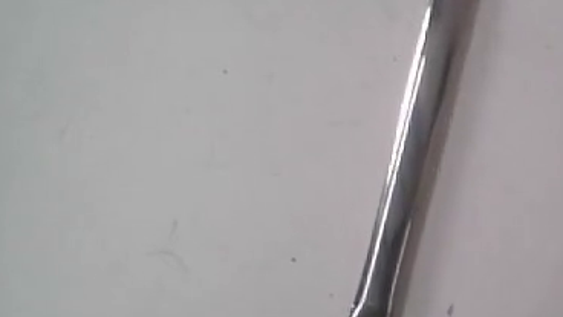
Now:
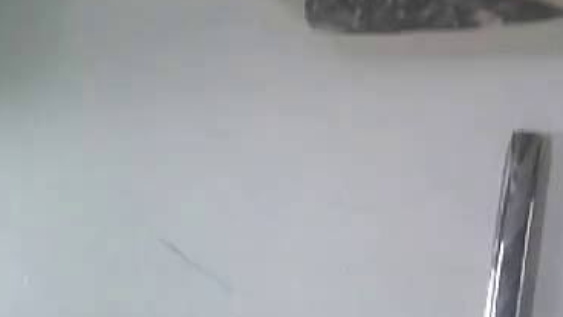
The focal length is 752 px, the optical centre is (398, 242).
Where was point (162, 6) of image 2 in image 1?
out of view
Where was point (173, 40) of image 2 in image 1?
out of view
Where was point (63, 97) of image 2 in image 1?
out of view
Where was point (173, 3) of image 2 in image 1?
out of view
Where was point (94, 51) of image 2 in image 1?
out of view
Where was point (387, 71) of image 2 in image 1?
out of view
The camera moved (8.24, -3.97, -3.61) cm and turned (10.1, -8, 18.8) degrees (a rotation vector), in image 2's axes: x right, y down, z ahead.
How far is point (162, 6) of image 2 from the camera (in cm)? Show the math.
In image 1: out of view, so can't triangulate
Depth ≈ 30.2 cm
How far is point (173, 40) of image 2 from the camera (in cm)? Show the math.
In image 1: out of view, so can't triangulate
Depth ≈ 29.6 cm
